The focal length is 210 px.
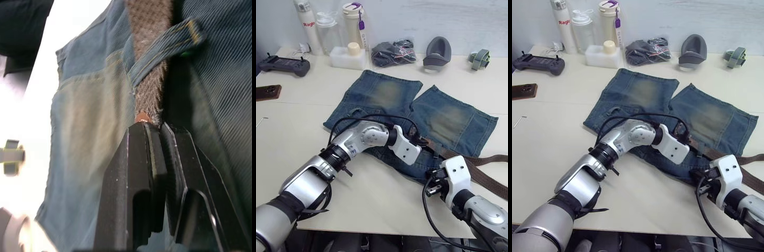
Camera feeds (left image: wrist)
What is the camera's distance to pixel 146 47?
115 millimetres

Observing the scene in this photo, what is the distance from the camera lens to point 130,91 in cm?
13.8

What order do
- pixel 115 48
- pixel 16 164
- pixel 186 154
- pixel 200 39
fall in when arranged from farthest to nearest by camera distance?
pixel 16 164 > pixel 115 48 > pixel 200 39 > pixel 186 154

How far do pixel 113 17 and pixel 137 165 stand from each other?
13.9 centimetres

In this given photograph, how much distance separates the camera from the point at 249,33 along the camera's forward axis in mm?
87

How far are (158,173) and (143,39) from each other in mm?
85

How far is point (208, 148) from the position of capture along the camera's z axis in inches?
3.64

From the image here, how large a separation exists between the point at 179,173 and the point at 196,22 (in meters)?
0.074

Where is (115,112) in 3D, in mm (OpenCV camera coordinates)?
(-8, -10, 150)

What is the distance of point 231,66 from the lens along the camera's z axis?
91 mm

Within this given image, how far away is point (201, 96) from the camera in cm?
9.6

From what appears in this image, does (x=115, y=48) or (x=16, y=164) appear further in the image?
(x=16, y=164)

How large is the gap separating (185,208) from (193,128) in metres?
0.047

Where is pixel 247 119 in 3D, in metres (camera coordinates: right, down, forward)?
(0.051, -0.003, 0.084)

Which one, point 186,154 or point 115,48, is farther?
point 115,48

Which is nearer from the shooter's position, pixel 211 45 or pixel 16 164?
pixel 211 45

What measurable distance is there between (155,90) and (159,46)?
0.90 inches

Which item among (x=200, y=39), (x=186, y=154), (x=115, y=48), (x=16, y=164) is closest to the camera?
(x=186, y=154)

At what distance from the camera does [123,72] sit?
0.485 ft

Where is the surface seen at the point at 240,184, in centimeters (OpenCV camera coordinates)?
(4.8, 2.4, 8.3)

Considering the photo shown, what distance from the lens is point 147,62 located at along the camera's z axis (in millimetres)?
107

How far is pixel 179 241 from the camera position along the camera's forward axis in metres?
0.067

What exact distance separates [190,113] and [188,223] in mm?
52
